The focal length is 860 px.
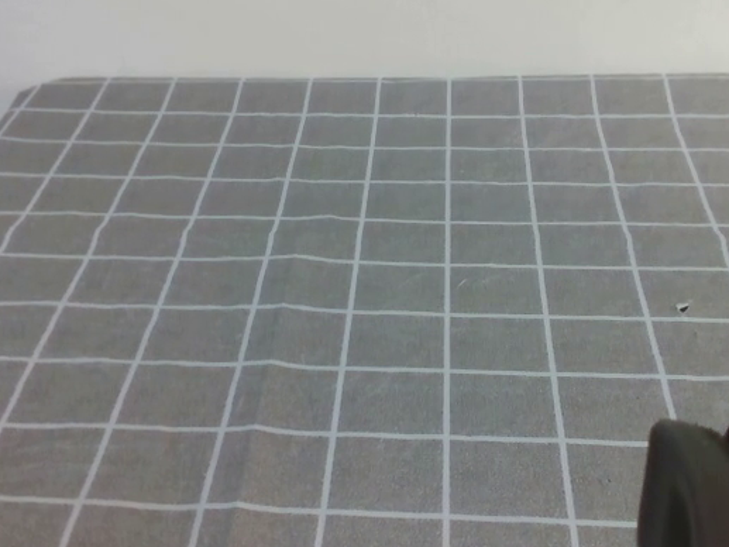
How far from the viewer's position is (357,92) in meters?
0.611

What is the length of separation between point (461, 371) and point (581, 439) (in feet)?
0.210

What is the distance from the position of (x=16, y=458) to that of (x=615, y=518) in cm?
25.1

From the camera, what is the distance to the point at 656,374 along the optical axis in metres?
0.397

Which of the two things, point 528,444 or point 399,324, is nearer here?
point 528,444

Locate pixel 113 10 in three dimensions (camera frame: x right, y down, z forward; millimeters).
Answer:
(-169, -178, 596)

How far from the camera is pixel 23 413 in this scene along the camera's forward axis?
1.283 ft

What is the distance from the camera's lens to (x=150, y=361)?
1.359 ft

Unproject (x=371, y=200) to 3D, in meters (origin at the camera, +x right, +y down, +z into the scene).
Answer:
(0.004, -0.043, 0.511)

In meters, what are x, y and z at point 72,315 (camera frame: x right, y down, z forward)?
(-0.148, 0.021, 0.443)

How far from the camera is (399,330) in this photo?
1.392ft

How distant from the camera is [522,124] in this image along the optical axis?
22.43 inches

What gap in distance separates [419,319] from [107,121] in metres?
0.288

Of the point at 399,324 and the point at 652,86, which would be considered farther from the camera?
the point at 652,86

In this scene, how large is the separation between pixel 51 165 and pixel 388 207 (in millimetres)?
219

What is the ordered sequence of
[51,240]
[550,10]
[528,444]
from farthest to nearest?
[550,10] → [51,240] → [528,444]

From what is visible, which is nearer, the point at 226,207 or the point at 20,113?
the point at 226,207

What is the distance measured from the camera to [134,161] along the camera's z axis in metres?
0.555

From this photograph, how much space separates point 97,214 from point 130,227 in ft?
0.081

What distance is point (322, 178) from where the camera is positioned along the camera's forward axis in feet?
1.743

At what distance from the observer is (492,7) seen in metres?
0.584

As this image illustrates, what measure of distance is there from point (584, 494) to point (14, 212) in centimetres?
36.3

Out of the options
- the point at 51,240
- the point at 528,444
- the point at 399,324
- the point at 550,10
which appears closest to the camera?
the point at 528,444
